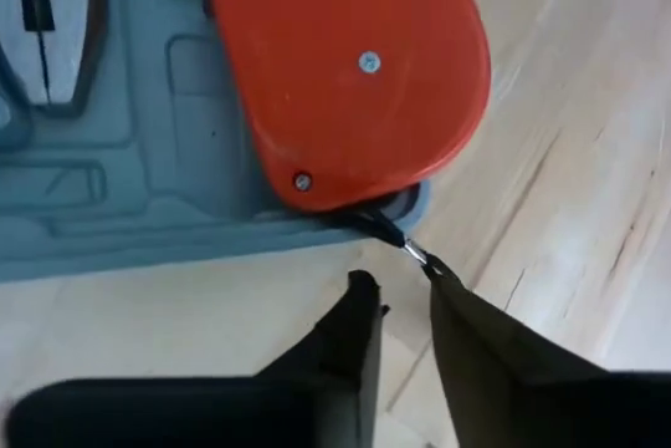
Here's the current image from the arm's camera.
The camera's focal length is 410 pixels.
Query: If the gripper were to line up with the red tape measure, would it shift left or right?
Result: left
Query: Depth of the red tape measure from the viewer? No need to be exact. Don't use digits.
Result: eight centimetres
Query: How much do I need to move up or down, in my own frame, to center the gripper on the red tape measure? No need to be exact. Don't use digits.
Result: up five centimetres
